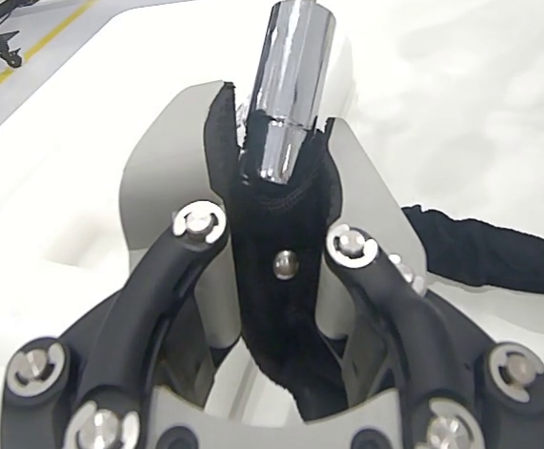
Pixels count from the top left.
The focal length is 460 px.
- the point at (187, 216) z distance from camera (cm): 9.0
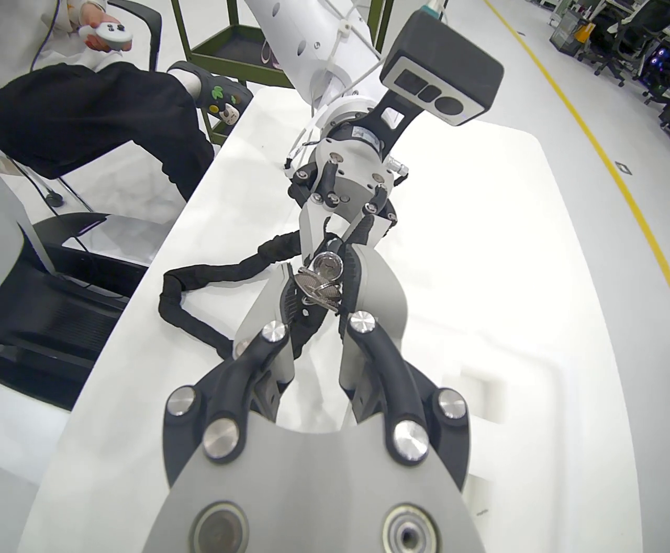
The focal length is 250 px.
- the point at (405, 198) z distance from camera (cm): 38.5
